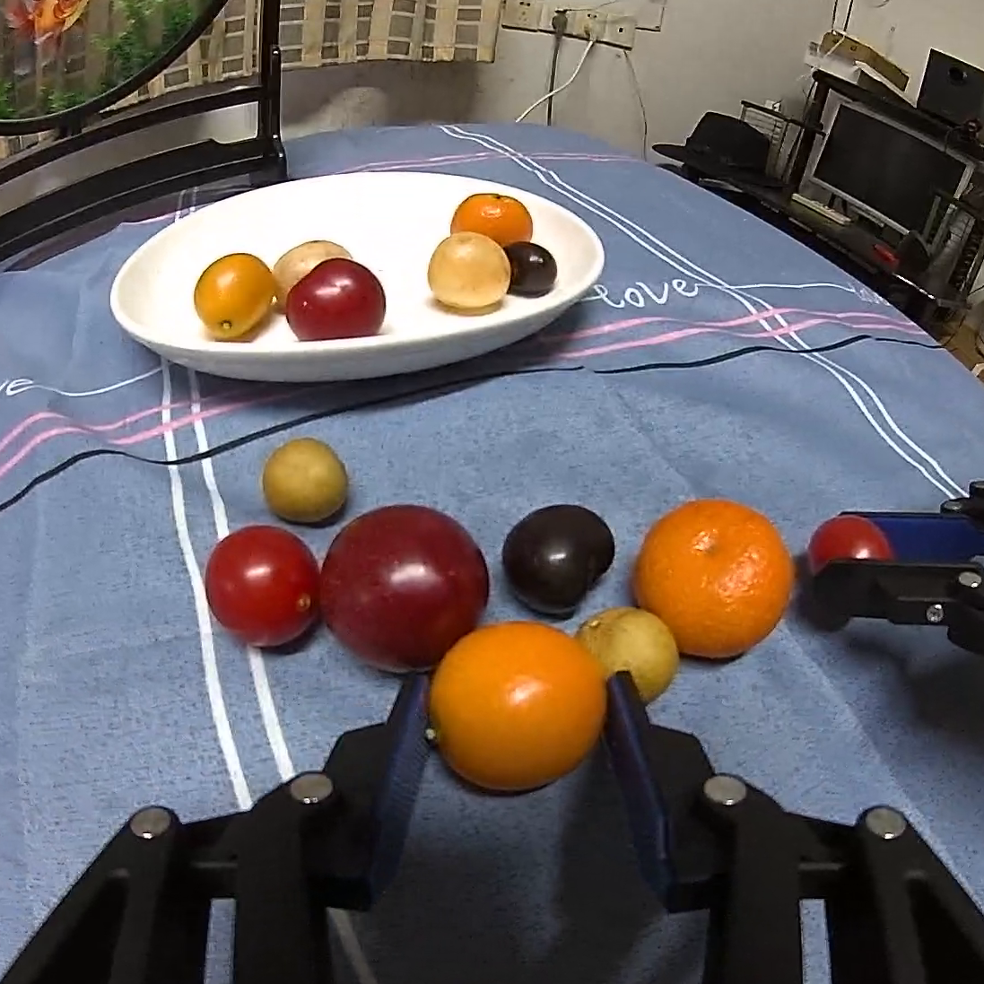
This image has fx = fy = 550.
If the robot picked up the large red plum at (404, 585), it would carry it to the dark plum at (556, 558) by moving it to the right in the frame.
Horizontally in the image, the large red plum at (404, 585) is, relative to the big mandarin, to the left.
Left/right direction to push the big mandarin to the white plate at (354, 356): left.
The vertical direction in the picture that takes the dark plum at (556, 558) to the white plate at (354, 356) is up.
Vertical direction in the photo, the white plate at (354, 356) to the large red plum at (404, 585): down.
